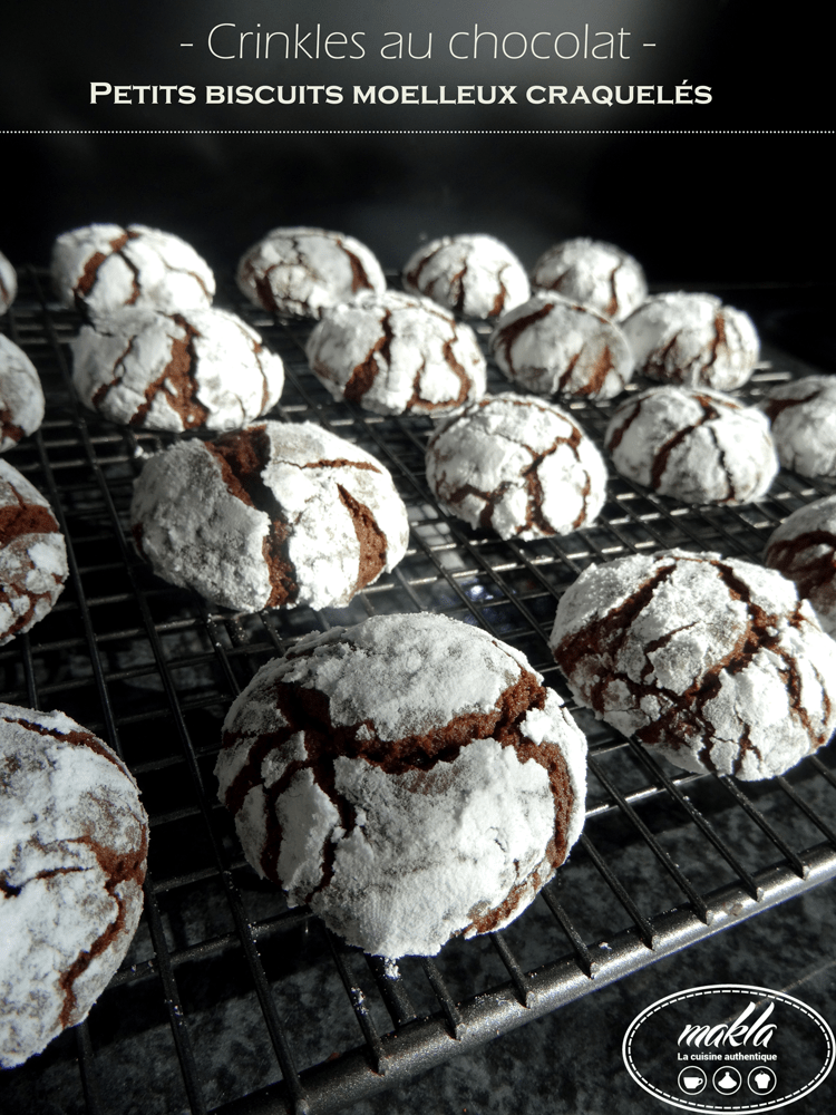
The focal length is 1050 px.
> need width of the chocolate crinkle cookie @ (402, 781)
Report lengths in inches. Number only.
1.8
